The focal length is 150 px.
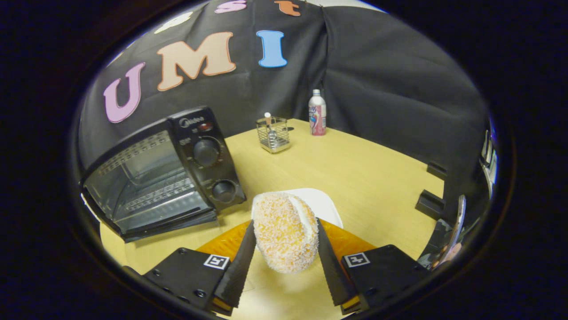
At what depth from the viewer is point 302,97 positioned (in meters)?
0.756

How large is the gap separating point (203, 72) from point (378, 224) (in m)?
0.778

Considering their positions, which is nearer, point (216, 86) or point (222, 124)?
point (216, 86)

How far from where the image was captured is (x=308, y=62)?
0.635 metres

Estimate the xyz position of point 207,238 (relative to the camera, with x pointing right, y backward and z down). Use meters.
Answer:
(-0.132, -0.186, 0.138)

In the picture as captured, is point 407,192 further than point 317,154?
No

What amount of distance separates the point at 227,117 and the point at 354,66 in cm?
79.5

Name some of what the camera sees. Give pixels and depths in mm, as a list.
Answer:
- sugared pastry (284, 235): 99 mm

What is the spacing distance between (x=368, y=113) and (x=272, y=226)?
2.939 feet

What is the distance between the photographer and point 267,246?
9.7 cm

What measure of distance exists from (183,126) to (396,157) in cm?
51.2

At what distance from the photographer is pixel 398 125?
61.4 cm

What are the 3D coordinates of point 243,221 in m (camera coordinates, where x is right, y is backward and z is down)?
(-0.073, -0.221, 0.108)

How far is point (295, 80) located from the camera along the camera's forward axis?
66.0cm

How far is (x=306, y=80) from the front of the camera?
706 millimetres

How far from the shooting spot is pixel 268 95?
640mm

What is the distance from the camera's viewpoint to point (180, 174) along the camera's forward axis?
27.4 cm

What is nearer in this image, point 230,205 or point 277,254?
point 277,254
